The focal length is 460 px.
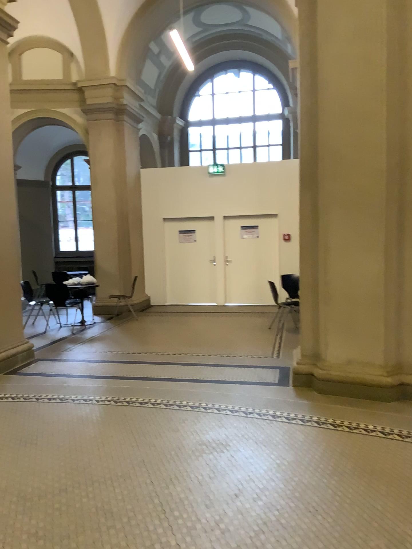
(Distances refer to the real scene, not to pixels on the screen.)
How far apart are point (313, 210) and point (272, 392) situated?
181 cm

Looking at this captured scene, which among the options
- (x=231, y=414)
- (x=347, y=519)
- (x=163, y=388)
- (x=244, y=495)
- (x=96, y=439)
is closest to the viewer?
(x=347, y=519)

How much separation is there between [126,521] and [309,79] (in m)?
3.91

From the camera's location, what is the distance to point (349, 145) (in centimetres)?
414

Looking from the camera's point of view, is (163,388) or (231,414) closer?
(231,414)

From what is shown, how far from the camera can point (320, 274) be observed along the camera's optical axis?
453 centimetres

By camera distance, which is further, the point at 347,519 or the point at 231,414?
the point at 231,414

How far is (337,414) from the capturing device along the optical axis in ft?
12.6

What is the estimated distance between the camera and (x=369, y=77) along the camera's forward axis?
13.3ft

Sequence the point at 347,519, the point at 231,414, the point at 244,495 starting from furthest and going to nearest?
the point at 231,414 → the point at 244,495 → the point at 347,519

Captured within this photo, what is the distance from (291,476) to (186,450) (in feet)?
2.54

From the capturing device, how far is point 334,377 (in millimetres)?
4316

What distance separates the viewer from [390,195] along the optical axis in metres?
4.05

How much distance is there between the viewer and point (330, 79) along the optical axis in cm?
420

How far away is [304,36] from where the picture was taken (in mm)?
4273

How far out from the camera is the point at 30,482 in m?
2.88

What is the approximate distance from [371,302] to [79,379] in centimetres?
305

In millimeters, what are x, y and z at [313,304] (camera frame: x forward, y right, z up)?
(4609, 1070, -318)

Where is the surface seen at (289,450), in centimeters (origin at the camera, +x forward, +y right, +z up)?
(322, 58, -125)

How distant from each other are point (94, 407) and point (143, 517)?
5.83ft

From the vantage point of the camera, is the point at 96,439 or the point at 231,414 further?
the point at 231,414

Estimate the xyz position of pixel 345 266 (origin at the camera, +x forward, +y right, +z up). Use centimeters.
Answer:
(424, 128, 6)

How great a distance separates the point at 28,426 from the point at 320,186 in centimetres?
336
